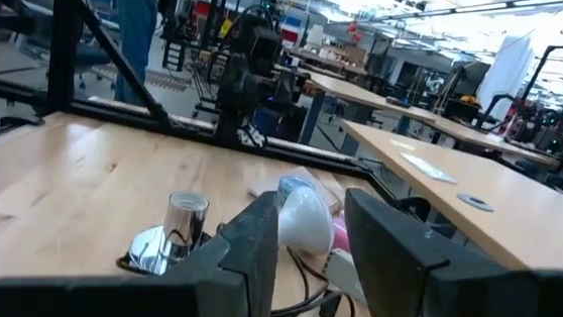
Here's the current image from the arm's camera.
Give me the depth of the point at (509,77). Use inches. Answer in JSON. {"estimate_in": 115.6}
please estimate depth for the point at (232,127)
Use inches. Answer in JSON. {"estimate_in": 28.7}
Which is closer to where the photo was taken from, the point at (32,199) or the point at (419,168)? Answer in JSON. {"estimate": "point at (32,199)"}
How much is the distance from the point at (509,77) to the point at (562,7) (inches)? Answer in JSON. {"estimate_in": 66.6}
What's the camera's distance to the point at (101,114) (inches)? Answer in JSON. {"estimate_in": 26.3}
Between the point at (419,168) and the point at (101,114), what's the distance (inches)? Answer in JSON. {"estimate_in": 29.0}
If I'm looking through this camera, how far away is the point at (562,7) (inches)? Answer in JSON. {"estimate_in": 146.1}
